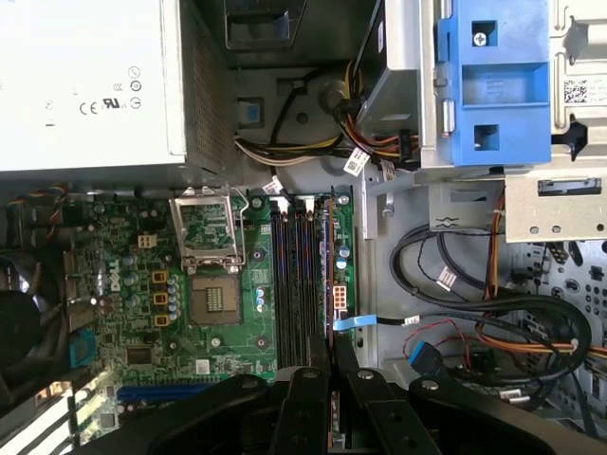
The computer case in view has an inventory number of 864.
**Question:** How far off is the point at (538, 50) from whoever took this picture?
**Answer:** 15.6 centimeters.

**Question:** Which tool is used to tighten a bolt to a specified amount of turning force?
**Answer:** A torque wrench

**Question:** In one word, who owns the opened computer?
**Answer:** Unknown

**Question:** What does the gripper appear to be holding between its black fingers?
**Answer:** It appears to be holding a thin, flat brownish piece seen edge-on.

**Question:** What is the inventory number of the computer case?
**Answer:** The computer case's inventory number is 864.

**Question:** Which would the camera see as farther away: the point at (449, 280) or the point at (133, 44)?
**Answer:** My answer is the point at (449, 280).

**Question:** Nearer to camera: the point at (44, 57), or the CPU socket near (213, 303)?
**Answer:** That's the point at (44, 57).

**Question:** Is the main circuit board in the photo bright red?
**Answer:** No, the main circuit board is green.

